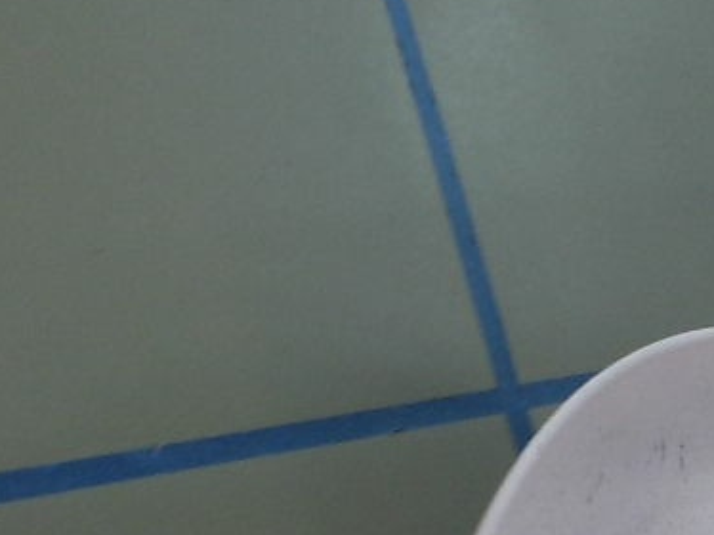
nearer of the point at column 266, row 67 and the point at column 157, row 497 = the point at column 157, row 497
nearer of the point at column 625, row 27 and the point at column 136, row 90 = the point at column 136, row 90
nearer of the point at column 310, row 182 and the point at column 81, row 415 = the point at column 81, row 415
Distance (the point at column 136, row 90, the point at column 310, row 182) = 8cm
